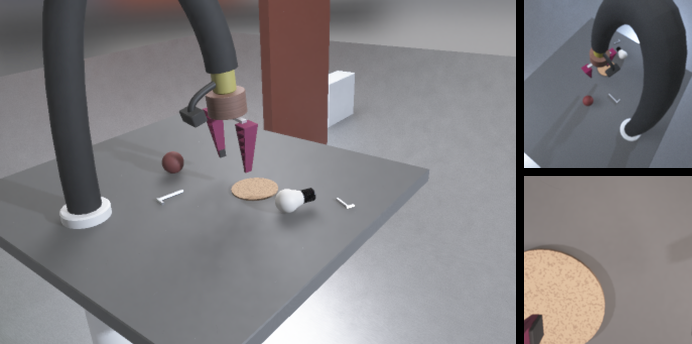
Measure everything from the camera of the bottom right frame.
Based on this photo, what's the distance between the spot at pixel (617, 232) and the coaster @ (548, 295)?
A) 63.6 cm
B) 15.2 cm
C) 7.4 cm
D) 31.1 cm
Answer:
C
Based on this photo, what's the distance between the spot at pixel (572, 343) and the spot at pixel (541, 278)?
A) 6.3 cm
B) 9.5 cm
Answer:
A
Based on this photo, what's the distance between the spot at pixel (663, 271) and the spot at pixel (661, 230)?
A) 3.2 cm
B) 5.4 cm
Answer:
A
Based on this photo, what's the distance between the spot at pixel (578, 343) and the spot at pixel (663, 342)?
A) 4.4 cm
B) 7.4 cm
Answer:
B
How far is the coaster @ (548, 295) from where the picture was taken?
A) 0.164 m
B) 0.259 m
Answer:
A
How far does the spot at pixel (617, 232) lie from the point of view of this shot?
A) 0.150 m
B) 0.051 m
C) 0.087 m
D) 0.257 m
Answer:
A
